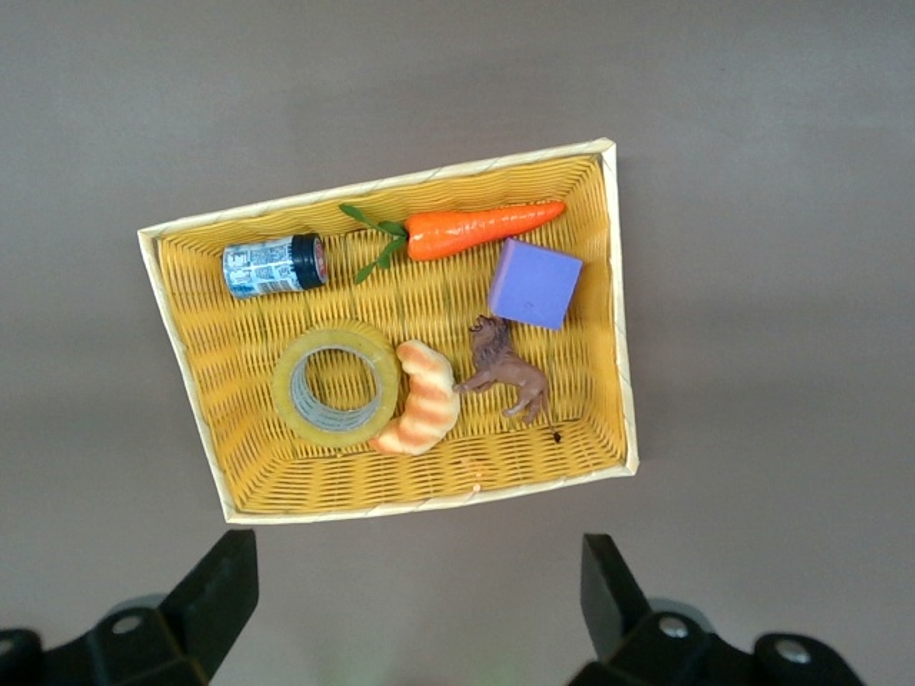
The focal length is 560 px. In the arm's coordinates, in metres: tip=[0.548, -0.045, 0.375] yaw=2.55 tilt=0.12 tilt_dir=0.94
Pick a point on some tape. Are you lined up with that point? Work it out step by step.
Tape: at (339, 383)
Spot straight below the gripper: (446, 317)
Gap right in the picture ≈ -0.108 m
Gap up in the picture ≈ -0.065 m
Picture right, in the arm's axes = (cos(yaw), sin(yaw)) = (cos(2.55), sin(2.55)) = (-0.830, 0.558)
Picture up, in the arm's axes = (-sin(yaw), cos(yaw)) = (-0.558, -0.830)
Move = gap right × picture right + gap up × picture up = -0.108 × (-0.830, 0.558) + (-0.065) × (-0.558, -0.830) = (0.126, -0.006) m
Target = tip + move = (0.548, -0.045) + (0.126, -0.006) = (0.674, -0.051) m
Length of the move = √(0.126² + (-0.006)²) = 0.126 m
Lined up (within 0.02 m)? 0.126 ≥ 0.02, so no
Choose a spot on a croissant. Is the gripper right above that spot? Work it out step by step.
Croissant: at (418, 399)
Spot straight below the gripper: (446, 317)
Gap right in the picture ≈ -0.028 m
Gap up in the picture ≈ -0.071 m
Picture right, in the arm's axes = (cos(yaw), sin(yaw)) = (cos(2.55), sin(2.55)) = (-0.830, 0.558)
Picture up, in the arm's axes = (-sin(yaw), cos(yaw)) = (-0.558, -0.830)
Move = gap right × picture right + gap up × picture up = -0.028 × (-0.830, 0.558) + (-0.071) × (-0.558, -0.830) = (0.063, 0.043) m
Target = tip + move = (0.548, -0.045) + (0.063, 0.043) = (0.611, -0.002) m
Length of the move = √(0.063² + 0.043²) = 0.076 m
Lined up (within 0.02 m)? 0.076 ≥ 0.02, so no
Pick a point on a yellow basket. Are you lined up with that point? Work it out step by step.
Yellow basket: at (188, 345)
Spot straight below the gripper: (446, 317)
Gap right in the picture ≈ -0.227 m
Gap up in the picture ≈ -0.012 m
Picture right, in the arm's axes = (cos(yaw), sin(yaw)) = (cos(2.55), sin(2.55)) = (-0.830, 0.558)
Picture up, in the arm's axes = (-sin(yaw), cos(yaw)) = (-0.558, -0.830)
Move = gap right × picture right + gap up × picture up = -0.227 × (-0.830, 0.558) + (-0.012) × (-0.558, -0.830) = (0.195, -0.117) m
Target = tip + move = (0.548, -0.045) + (0.195, -0.117) = (0.743, -0.162) m
Length of the move = √(0.195² + (-0.117)²) = 0.227 m
Lined up (within 0.02 m)? 0.227 ≥ 0.02, so no
